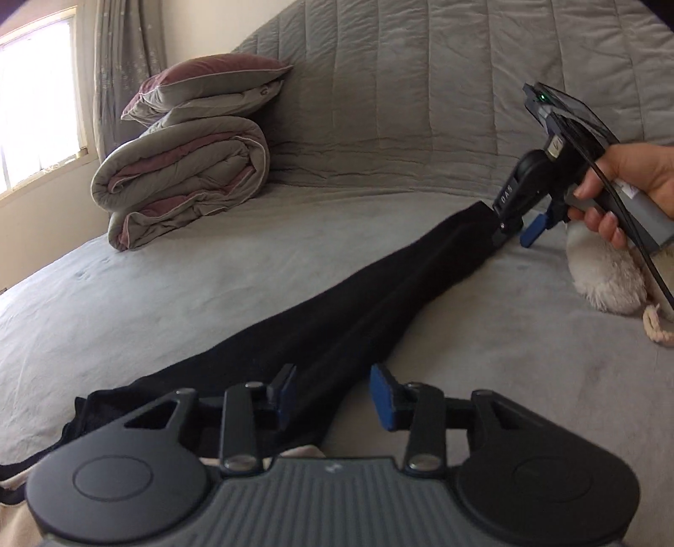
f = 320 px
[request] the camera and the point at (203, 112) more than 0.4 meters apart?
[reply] yep
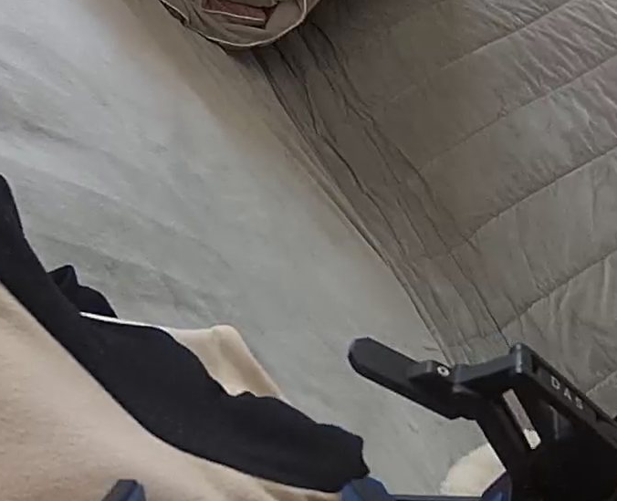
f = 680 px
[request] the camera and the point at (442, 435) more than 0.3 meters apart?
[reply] yep
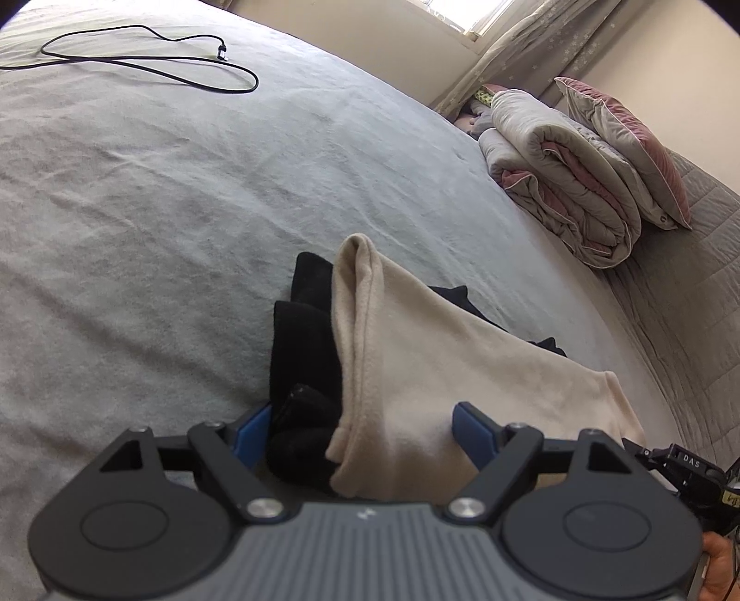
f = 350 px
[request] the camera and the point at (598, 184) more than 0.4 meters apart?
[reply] yep
